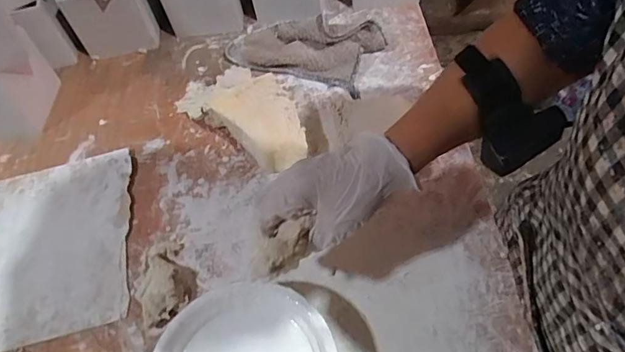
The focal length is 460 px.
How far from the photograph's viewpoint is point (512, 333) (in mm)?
470

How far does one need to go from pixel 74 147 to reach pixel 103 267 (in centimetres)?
21.2

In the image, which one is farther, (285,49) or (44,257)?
(285,49)

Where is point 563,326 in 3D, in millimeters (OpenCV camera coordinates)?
(189, 114, 349)

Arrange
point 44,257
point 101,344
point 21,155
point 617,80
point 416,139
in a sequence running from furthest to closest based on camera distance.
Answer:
point 21,155, point 44,257, point 101,344, point 416,139, point 617,80

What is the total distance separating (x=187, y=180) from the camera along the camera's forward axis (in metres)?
0.606

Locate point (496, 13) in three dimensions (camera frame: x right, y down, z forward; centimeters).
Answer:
(65.4, -57.4, 161.6)

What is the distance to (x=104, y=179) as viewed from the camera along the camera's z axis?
61.3cm

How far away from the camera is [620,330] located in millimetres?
265

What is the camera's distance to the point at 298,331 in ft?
1.462

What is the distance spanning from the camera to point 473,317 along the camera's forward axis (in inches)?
18.96

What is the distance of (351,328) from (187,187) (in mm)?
272

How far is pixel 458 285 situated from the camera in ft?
1.643

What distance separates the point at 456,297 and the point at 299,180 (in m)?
0.240

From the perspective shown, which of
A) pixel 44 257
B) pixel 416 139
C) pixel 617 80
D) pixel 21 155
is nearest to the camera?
pixel 617 80

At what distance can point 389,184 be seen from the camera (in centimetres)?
36.9

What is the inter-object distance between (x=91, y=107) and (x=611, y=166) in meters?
0.677

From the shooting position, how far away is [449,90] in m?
0.389

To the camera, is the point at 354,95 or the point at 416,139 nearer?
the point at 416,139

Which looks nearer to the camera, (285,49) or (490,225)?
(490,225)

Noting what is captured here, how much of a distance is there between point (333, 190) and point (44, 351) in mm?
379

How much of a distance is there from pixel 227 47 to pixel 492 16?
1236mm

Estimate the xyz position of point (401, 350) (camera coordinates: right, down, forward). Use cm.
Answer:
(9.0, 17.6, 47.1)
